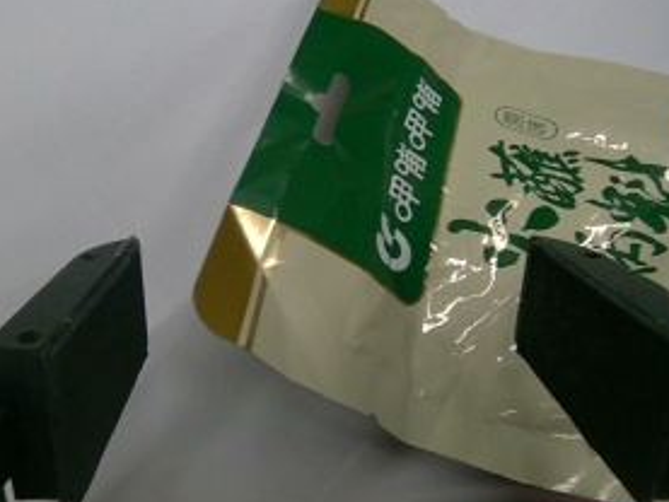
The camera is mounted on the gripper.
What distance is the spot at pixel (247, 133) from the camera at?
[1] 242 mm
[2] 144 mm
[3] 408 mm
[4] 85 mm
2
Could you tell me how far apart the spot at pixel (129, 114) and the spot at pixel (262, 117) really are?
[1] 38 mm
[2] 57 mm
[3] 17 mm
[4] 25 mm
1
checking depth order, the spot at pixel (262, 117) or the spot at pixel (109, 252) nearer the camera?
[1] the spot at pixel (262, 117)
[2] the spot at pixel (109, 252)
2
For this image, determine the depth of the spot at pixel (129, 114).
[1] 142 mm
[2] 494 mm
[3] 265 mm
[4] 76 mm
1
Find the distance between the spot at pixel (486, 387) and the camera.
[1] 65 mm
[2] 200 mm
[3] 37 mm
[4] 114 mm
4
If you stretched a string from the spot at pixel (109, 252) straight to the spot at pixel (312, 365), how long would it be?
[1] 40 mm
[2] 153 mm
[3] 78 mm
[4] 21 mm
1
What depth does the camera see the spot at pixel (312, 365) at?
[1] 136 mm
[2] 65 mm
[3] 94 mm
3
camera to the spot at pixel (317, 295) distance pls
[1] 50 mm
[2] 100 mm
2
